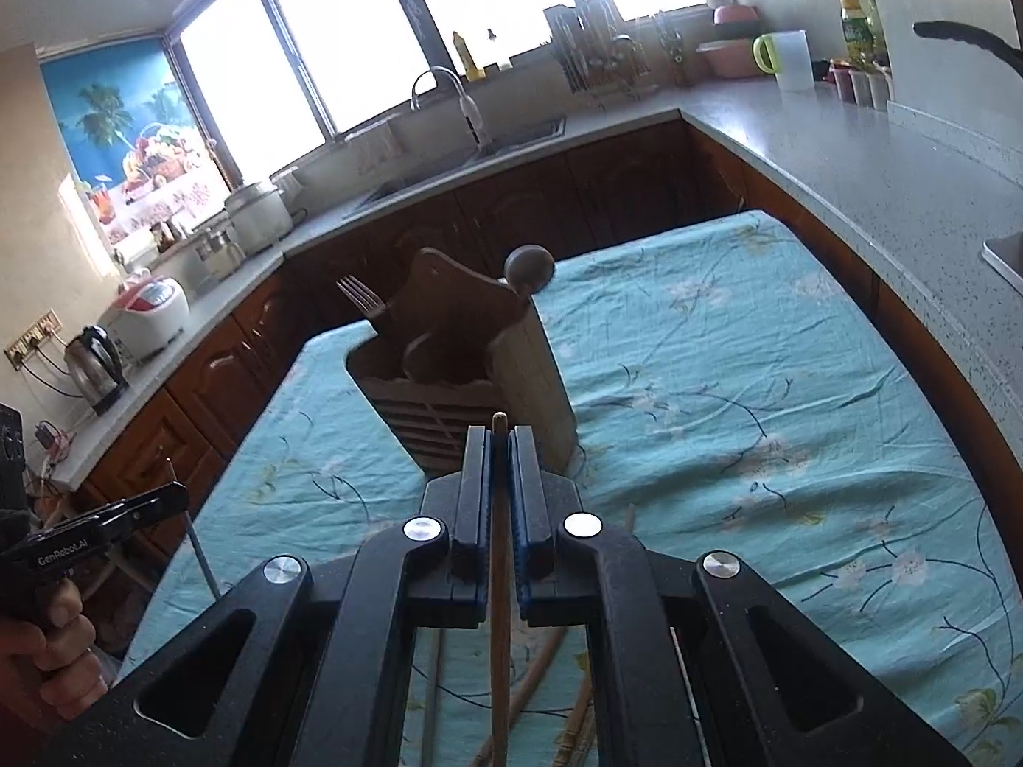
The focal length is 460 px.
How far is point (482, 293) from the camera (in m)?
0.32
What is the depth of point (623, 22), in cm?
128.3
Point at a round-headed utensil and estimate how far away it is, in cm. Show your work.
Pixel: (529, 267)
Edges: (513, 289), (544, 248)
Size in the image = sqrt((544 - 513)^2 + (289 - 248)^2) = 51 px
Real size ≈ 3.5 cm
Distance = focal length * real size / size in the image = 460 * 3.5 / 51 = 31.6 cm
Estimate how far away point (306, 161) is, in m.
1.90
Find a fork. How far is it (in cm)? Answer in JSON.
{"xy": [360, 295], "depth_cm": 37.3}
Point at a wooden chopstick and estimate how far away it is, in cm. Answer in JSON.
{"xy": [500, 627], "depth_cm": 9.7}
